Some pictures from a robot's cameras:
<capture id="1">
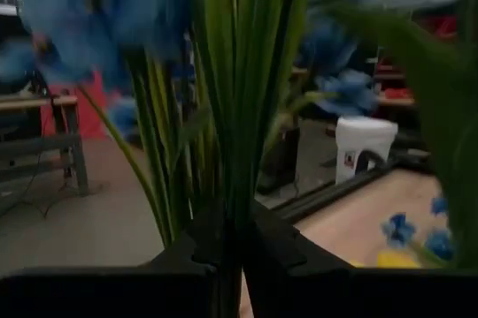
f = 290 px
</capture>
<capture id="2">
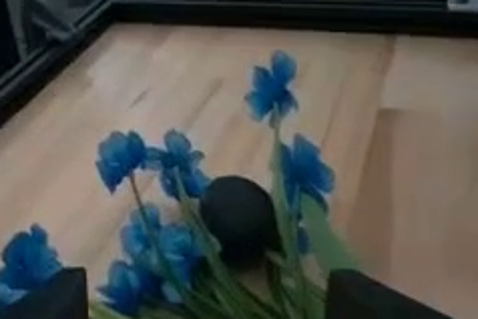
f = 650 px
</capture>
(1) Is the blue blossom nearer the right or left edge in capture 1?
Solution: Right.
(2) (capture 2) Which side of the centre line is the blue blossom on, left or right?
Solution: Left.
